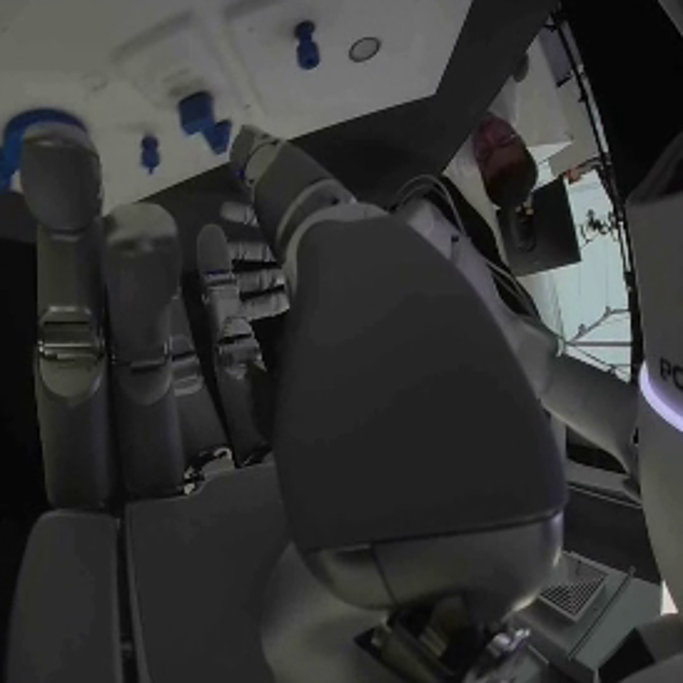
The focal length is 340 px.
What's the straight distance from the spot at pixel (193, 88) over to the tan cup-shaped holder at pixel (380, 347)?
I don't see the tan cup-shaped holder anywhere in the frame.
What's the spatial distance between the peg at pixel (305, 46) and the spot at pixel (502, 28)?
7.2 in.
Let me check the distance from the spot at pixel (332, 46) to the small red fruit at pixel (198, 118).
I can't spot any small red fruit.
